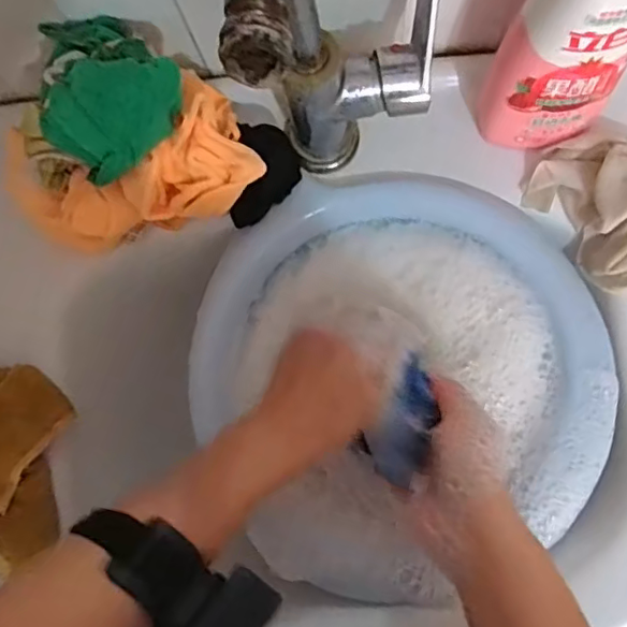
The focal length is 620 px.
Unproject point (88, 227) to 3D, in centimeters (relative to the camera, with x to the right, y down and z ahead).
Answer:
(-15.0, -5.8, 43.4)

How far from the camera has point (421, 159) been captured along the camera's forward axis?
470mm

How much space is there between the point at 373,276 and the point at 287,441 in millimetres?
154

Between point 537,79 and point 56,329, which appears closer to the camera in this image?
point 537,79

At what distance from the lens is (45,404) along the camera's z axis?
17.68 inches

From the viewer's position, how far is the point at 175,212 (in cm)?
42.9

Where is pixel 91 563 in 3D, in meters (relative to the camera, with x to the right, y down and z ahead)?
(-0.108, 0.123, 0.315)

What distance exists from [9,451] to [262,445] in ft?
0.619

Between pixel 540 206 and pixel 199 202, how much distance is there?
0.249 m

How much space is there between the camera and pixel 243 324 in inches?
18.90

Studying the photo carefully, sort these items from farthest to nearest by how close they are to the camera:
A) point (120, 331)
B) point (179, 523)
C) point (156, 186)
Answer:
point (120, 331) → point (156, 186) → point (179, 523)

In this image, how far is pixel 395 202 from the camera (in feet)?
1.560

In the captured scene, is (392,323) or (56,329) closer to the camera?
(392,323)

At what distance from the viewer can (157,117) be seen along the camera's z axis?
15.03 inches

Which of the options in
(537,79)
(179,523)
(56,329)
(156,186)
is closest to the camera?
(179,523)

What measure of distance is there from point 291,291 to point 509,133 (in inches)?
7.86

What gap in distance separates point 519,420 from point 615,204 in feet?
0.547

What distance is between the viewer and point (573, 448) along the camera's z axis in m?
0.424

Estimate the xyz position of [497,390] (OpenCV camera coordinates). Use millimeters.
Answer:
(135, 56, 440)

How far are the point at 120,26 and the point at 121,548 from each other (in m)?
0.330

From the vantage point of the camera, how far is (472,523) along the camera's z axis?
1.112 feet

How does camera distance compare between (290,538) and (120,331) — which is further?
(120,331)

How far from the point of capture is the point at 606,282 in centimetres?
44.1
